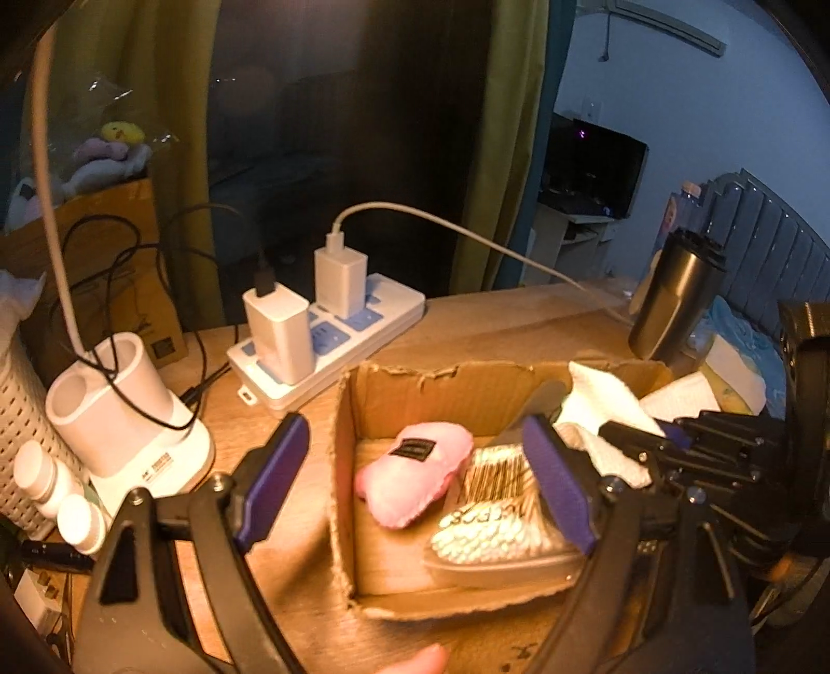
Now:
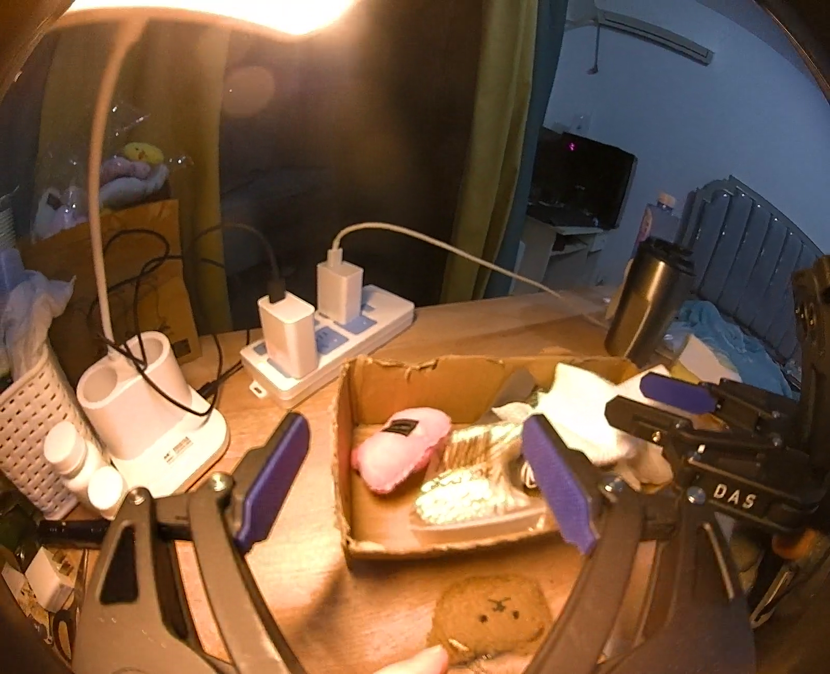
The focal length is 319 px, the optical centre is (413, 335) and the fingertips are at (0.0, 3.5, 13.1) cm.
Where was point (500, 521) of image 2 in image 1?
[533, 566]
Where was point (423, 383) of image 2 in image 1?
[438, 393]
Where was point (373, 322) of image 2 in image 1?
[378, 316]
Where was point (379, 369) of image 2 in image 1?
[387, 378]
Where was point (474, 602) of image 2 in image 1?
[496, 651]
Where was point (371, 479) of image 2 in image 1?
[380, 514]
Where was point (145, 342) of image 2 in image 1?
[118, 345]
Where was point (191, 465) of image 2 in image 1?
[172, 485]
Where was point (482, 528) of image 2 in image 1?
[510, 571]
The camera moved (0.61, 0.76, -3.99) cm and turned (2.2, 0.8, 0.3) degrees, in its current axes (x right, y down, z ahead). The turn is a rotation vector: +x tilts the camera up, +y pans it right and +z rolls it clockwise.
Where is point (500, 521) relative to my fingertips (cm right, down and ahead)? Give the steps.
Match in image 1: (533, 566)
Lens distortion: too large to triangulate
Depth by eye ≈ 14.3 cm
Right of the camera ≈ 4.6 cm
Down from the camera ≈ 9.9 cm
Offset = (right, down, depth) - fingertips = (4.6, 9.9, 14.3) - (0.0, 3.5, 13.1) = (4.6, 6.4, 1.2) cm
Between the fingers? no
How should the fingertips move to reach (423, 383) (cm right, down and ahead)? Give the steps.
Match in image 1: (438, 393)
Lens distortion: small
Corrected for the turn = (438, 393) rotated by (-2.2, -0.8, -0.3) degrees = (434, 406)
Parallax in y = 406 - 383 = 23 px
Pixels from centre = 406 - 335 = 71 px
Depth = (focal length * move down - pixels from centre * move ahead) / parallax = (319 * 0.76 - 71 * (-3.99)) / 23 = (242.44 - (-283.29)) / 23 = 525.73 / 23 = 22.9 cm
Right of the camera = (x - centre x) * depth / focal length = (423 - 413) * 22.9 / 319 = 0.7 cm
Down from the camera = (y - centre y) * depth / focal length = (383 - 335) * 22.9 / 319 = 3.4 cm
Offset = (right, down, depth) - fingertips = (0.7, 3.4, 22.9) - (0.0, 3.5, 13.1) = (0.7, -0.1, 9.8) cm
Between the fingers? no
